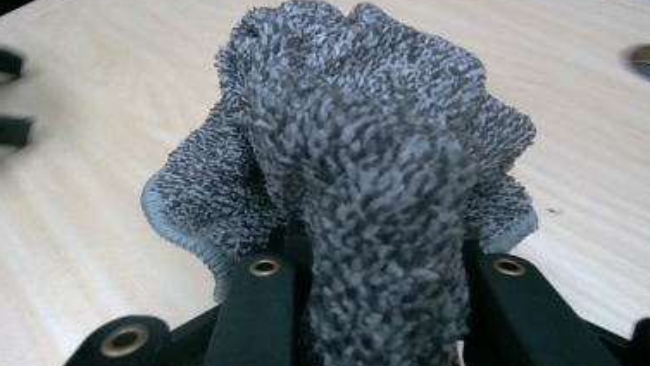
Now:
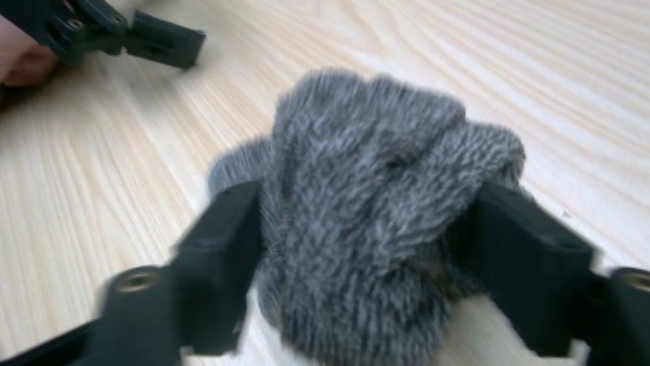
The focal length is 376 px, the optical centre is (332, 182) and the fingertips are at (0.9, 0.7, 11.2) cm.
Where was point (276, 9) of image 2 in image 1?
[99, 97]
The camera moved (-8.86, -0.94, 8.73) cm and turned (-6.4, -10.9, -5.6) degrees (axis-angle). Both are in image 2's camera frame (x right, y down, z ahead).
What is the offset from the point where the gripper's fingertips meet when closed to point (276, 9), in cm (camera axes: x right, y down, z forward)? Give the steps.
In image 1: (99, 97)
Lens distortion: small
With the camera's turn undone = (99, 97) rotated by (6.4, 10.9, 5.6) degrees = (193, 43)
Shift in x = 193 - 276 = -83 px
Pixels from centre = 193 - 332 = -139 px
Depth = (focal length * move right - pixels from centre * move ahead) / shift = (376 * (-8.86) - (-139) * 8.73) / (-83) = (-3331.36 - (-1213.47)) / (-83) = -2117.89 / (-83) = 25.5 cm
Right of the camera = (x - centre x) * depth / focal length = (276 - 332) * 25.5 / 376 = -3.8 cm
Down from the camera = (y - centre y) * depth / focal length = (9 - 182) * 25.5 / 376 = -11.7 cm
From the fingertips = (right, down, depth) - fingertips = (-3.8, -11.7, 25.5) - (0.9, 0.7, 11.2) = (-4.7, -12.4, 14.3) cm
Would the fingertips close on that exact spot? no
